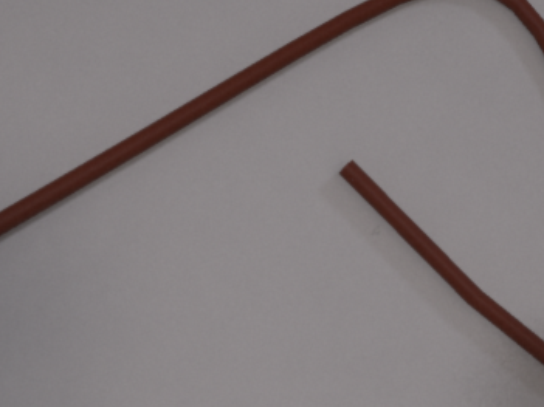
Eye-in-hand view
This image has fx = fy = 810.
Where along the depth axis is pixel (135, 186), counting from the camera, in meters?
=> Its depth is about 0.183 m.
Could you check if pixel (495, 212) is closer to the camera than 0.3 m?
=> yes
